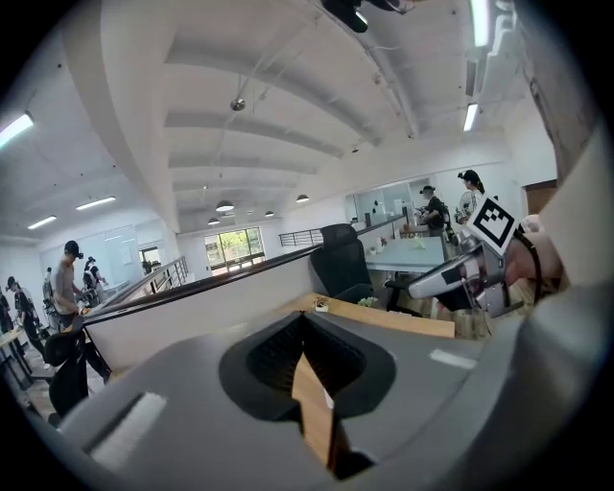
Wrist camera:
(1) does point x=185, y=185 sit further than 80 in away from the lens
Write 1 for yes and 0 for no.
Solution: 1
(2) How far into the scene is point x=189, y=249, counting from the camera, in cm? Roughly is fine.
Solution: It's about 532 cm away.
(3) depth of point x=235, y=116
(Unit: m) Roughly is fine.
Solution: Its depth is about 2.34 m.
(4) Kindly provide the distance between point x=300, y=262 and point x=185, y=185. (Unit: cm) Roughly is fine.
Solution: I get 569 cm.
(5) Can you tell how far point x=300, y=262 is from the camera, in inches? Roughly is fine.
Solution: Depth: 38 in.
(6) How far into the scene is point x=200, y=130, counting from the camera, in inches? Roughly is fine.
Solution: Roughly 91 in.
